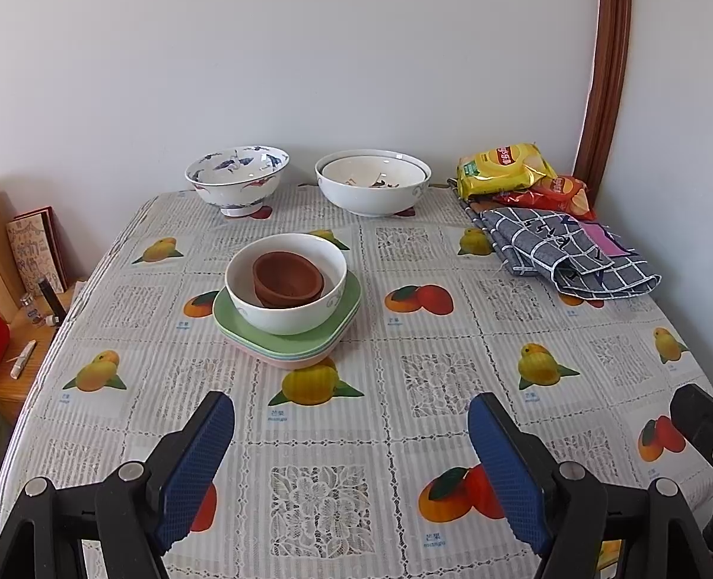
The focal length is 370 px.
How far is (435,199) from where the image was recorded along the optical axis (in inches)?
26.08

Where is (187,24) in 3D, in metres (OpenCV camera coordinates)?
(-0.307, -0.493, 0.488)

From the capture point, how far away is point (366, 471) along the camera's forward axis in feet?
0.89

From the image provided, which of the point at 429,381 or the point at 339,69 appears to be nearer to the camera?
the point at 429,381

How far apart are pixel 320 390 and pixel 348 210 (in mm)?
332

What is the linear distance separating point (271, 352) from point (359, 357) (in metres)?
0.09

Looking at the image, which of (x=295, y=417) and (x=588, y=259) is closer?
(x=295, y=417)

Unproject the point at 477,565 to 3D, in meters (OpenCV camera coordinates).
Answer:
(0.092, 0.206, 0.206)

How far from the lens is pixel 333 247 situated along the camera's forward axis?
1.256 ft

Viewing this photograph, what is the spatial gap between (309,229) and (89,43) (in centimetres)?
62.0

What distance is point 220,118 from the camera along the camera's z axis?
612 mm

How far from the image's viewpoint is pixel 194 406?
1.016 ft

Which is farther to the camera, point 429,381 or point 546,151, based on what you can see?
point 546,151

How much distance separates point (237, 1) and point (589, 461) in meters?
0.84

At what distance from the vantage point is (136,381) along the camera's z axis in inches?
12.78

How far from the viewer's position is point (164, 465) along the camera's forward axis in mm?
71

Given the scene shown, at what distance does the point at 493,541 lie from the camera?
0.22 meters
